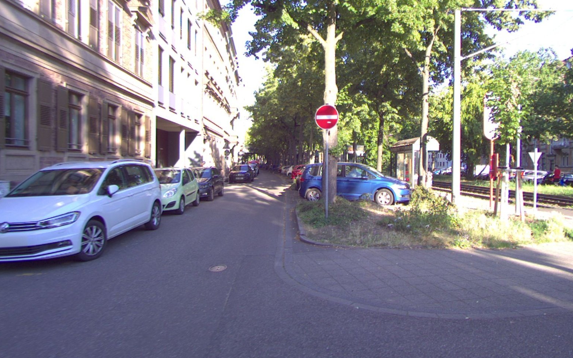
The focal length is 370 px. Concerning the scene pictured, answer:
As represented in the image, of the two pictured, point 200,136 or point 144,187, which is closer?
point 144,187

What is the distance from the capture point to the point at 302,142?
32565 millimetres

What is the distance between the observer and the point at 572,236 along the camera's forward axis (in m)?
7.75

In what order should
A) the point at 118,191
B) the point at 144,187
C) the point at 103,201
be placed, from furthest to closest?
1. the point at 144,187
2. the point at 118,191
3. the point at 103,201

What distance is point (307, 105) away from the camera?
81.2ft

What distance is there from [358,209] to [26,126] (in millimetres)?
9551

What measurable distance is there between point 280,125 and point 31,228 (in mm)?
37021

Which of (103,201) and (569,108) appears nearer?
(103,201)

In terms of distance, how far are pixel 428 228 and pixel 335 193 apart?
22.1 feet

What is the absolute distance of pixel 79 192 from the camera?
21.1 feet

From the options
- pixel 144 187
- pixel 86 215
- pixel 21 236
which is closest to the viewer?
pixel 21 236

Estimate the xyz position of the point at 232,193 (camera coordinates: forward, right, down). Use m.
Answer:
(19.66, -2.83, 0.71)

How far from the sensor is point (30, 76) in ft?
34.7

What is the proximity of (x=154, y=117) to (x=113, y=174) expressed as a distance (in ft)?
45.0

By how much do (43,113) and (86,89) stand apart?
2.75 metres

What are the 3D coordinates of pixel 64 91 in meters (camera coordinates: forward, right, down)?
(11.92, -7.08, -2.68)

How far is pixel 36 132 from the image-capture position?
35.5 ft

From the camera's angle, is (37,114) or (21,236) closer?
(21,236)

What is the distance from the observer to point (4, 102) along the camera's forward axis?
34.8 feet

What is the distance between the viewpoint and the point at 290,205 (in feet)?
46.4

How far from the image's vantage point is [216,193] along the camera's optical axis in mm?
19741

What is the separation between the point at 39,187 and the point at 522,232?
947 cm

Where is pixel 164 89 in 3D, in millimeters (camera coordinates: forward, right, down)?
(21790, -7184, -5073)
